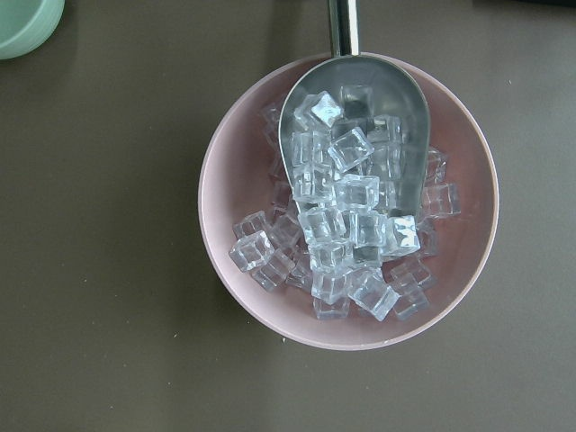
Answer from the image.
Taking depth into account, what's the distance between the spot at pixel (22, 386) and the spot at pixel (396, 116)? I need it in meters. It's about 0.404m.
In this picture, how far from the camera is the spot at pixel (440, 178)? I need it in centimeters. Close to 32.1cm.
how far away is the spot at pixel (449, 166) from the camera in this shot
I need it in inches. The spot at pixel (449, 166) sits about 12.4in away.
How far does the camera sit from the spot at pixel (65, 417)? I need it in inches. Estimated at 15.0in.
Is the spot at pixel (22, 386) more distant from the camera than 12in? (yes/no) Yes.
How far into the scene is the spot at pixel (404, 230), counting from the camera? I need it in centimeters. 27.9cm or so.
